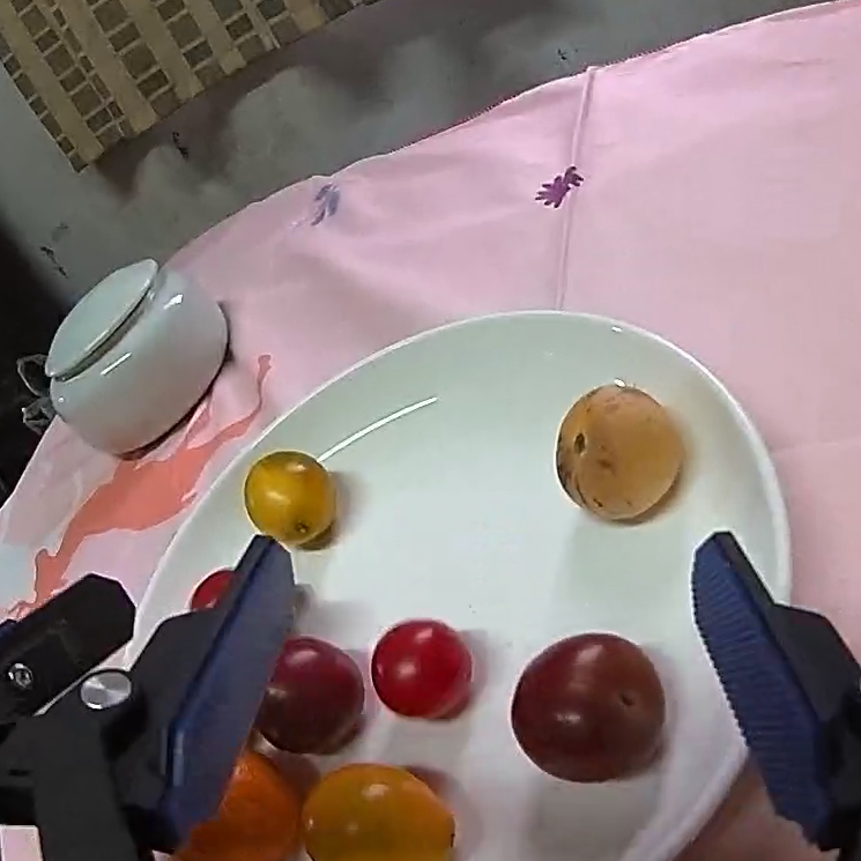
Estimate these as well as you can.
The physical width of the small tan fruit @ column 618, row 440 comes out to 1.6 inches.
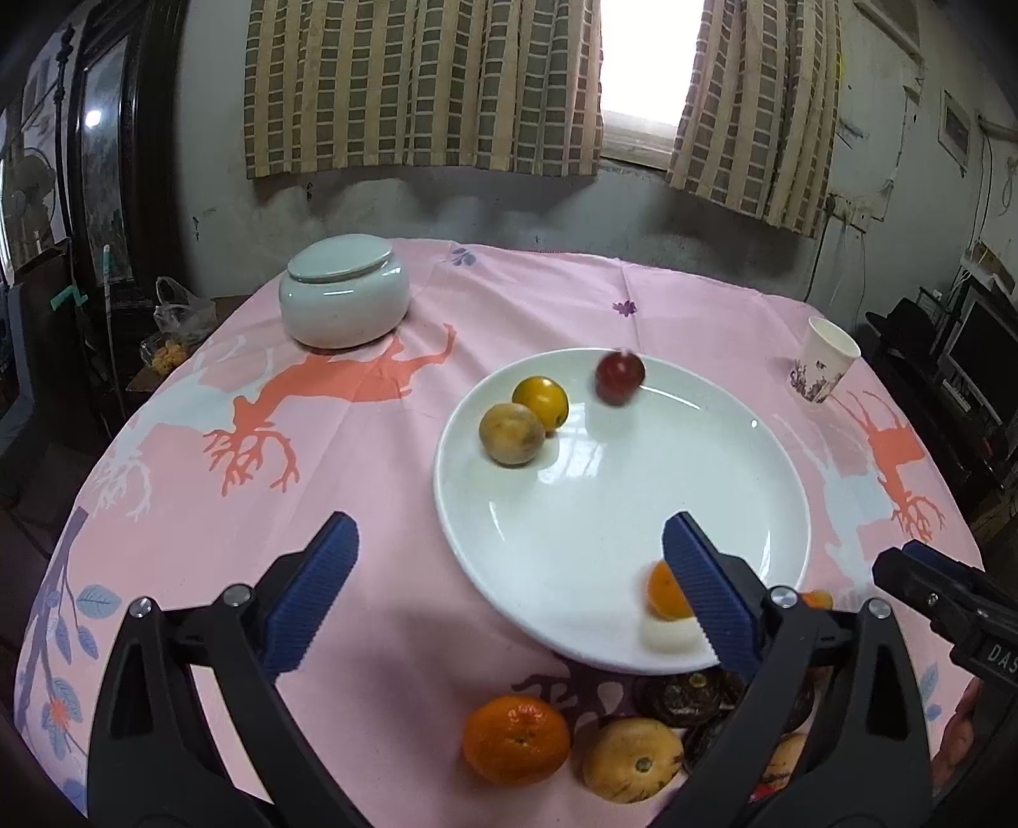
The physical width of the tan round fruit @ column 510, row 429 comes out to 1.6 inches.
